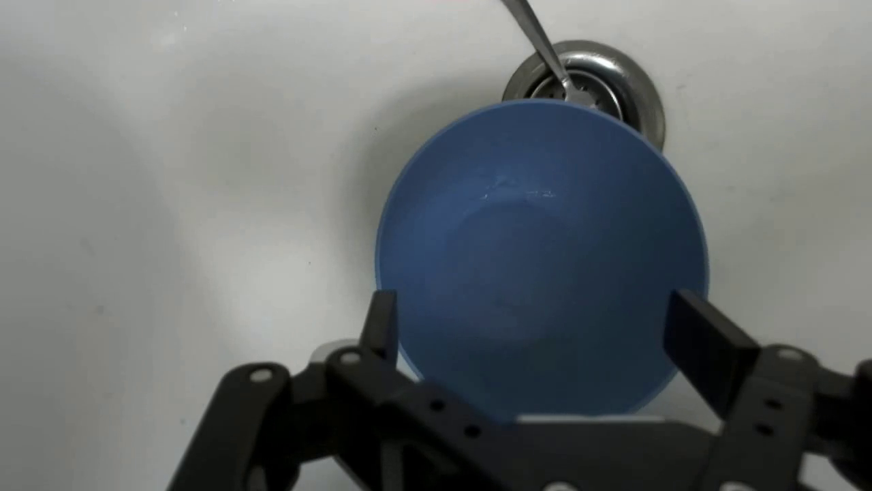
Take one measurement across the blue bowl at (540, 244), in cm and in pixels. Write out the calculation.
Real size ~ 16.6 cm
Opposite edges: (376, 269), (706, 248)
Size in pixels = sqrt((706 - 376)**2 + (269 - 248)**2) = 331 px
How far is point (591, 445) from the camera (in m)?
0.089
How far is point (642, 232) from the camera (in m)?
0.281
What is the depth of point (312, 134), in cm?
30.8
